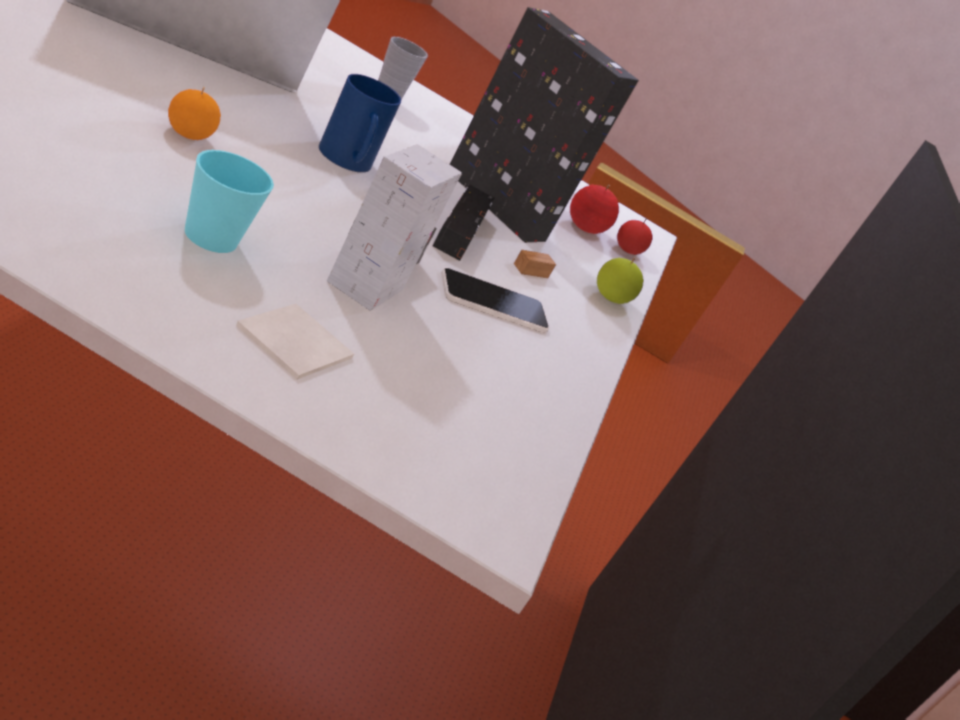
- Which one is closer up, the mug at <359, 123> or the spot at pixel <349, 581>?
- The mug at <359, 123>.
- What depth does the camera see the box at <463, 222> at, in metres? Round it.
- 1.5 m.
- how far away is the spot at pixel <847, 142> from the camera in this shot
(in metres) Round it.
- 4.4 m.
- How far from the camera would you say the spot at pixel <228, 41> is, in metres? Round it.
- 1.6 m.
